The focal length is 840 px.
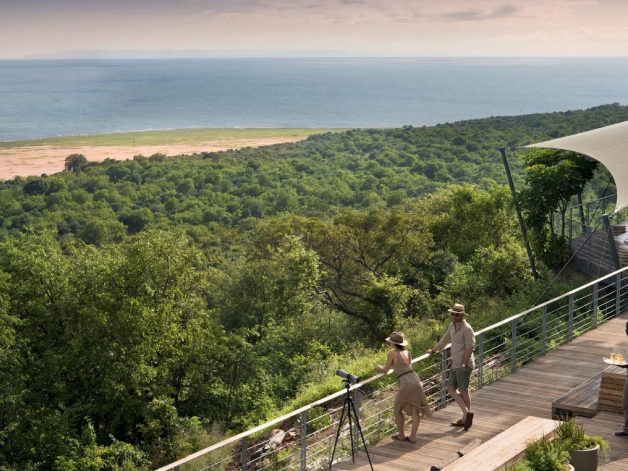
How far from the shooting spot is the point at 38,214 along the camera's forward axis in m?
76.9

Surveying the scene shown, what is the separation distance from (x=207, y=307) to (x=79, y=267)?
10408 mm

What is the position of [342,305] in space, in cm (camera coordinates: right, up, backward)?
(113, -280, -3380)

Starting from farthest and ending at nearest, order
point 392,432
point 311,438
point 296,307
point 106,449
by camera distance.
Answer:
point 296,307, point 106,449, point 311,438, point 392,432

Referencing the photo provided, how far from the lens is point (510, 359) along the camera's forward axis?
43.7 feet

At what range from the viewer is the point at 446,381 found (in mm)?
11117

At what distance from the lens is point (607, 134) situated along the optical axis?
1660 centimetres

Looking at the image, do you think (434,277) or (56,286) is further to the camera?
(434,277)

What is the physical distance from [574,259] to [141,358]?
11.6 metres

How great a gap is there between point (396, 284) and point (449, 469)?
25.2 m

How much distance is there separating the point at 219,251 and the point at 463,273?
85.9ft

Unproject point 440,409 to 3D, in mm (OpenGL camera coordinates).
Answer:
(1621, -2242, -10994)

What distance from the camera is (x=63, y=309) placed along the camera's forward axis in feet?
82.7

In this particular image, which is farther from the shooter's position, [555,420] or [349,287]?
[349,287]

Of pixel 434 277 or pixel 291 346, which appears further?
pixel 434 277

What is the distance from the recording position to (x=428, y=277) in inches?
1341

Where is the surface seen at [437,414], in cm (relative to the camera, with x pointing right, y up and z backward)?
(154, -226, -1076)

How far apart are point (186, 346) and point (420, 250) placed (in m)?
13.3

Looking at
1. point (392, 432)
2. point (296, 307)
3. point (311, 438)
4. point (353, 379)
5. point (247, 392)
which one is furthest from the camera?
point (296, 307)

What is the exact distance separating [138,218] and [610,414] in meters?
66.3

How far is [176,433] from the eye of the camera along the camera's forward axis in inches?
863

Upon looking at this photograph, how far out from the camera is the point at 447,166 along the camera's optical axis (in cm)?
8035

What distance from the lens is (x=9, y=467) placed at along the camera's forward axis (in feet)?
65.2
